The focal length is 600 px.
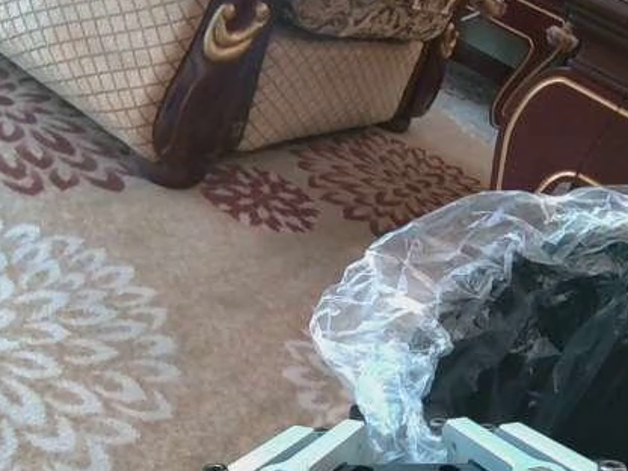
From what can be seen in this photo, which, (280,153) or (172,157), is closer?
(172,157)

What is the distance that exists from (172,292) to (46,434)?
10.39 inches

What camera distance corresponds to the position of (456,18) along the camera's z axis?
1.458 meters

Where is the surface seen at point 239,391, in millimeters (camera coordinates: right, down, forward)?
(-85, 181, 683)

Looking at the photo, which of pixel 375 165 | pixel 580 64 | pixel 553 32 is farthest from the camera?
pixel 553 32

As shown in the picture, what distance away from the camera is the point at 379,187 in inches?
51.71

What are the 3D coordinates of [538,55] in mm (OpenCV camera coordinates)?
(744, -598, 1954)

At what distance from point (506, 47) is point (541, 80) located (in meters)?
2.110

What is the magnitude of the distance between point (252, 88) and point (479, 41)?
205.5cm

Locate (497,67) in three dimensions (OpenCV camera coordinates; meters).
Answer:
(0.853, -0.780, 2.752)

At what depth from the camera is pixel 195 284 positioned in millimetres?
822

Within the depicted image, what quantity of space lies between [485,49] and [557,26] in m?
1.015

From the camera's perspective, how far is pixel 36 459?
538 mm

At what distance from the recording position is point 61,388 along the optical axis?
61.1 cm

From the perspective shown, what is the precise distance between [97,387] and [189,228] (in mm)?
349

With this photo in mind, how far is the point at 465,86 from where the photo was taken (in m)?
2.466

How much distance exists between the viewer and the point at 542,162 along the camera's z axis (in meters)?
0.772

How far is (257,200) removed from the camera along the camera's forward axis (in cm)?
108.1

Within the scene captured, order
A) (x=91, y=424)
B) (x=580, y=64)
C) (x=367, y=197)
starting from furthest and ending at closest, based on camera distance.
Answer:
(x=367, y=197) → (x=580, y=64) → (x=91, y=424)

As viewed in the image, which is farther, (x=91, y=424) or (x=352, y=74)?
(x=352, y=74)

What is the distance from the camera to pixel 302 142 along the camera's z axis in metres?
1.370

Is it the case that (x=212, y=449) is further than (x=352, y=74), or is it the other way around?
(x=352, y=74)

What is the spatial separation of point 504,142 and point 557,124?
7.6 centimetres
